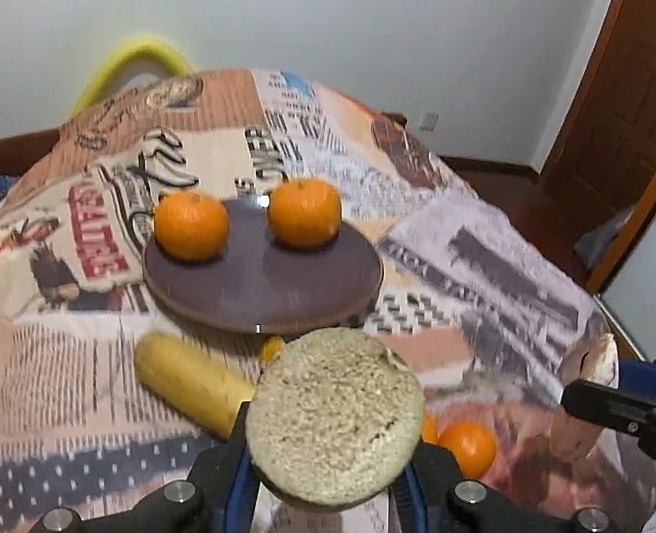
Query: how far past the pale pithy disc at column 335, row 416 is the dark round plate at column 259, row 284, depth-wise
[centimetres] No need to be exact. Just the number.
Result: 23
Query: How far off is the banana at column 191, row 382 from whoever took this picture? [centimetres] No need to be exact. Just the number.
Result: 21
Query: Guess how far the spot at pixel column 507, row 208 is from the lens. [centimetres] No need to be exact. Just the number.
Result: 194
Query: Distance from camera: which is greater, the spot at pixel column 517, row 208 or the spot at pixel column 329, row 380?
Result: spot at pixel column 517, row 208
